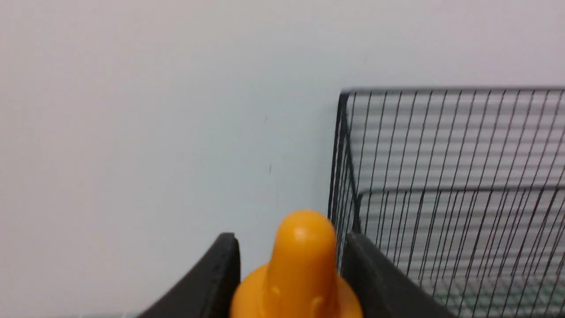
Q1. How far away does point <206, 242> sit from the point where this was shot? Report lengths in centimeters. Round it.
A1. About 40cm.

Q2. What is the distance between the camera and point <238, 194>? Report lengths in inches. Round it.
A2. About 15in.

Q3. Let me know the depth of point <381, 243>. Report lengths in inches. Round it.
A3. About 17in.

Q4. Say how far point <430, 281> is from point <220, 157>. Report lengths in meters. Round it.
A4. About 0.28m.

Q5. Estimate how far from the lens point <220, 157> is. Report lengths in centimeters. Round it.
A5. About 36cm.

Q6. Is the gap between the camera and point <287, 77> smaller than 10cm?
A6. Nope.

